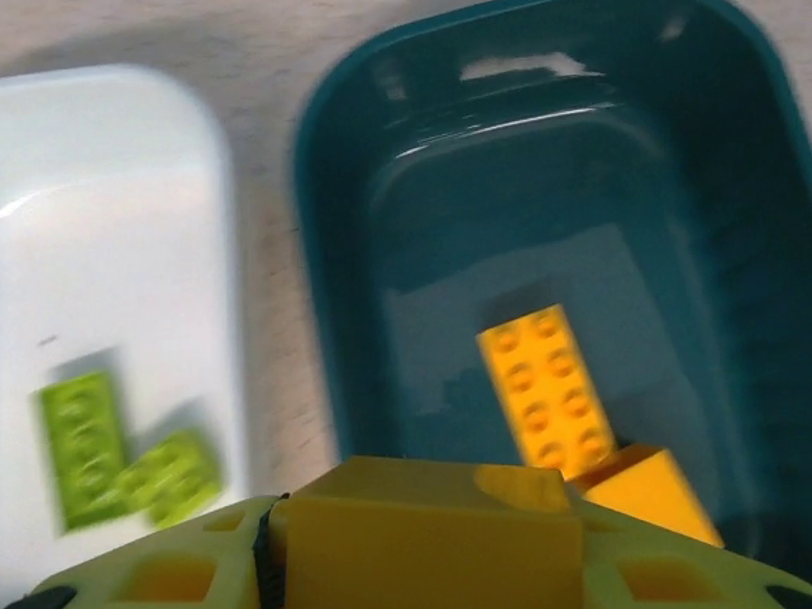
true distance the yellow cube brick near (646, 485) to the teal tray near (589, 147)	5.6 inches
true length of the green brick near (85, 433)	2.4 inches
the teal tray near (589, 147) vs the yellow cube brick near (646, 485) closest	the yellow cube brick
